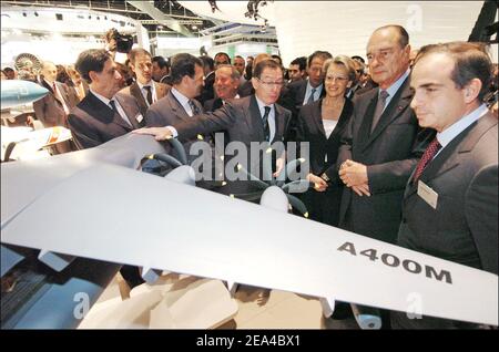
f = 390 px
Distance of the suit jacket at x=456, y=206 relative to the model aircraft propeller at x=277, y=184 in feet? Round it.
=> 2 ft
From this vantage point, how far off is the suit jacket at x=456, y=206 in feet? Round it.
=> 4 ft
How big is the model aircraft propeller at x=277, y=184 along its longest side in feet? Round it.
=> 1 ft
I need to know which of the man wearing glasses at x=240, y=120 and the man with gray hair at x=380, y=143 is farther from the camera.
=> the man wearing glasses
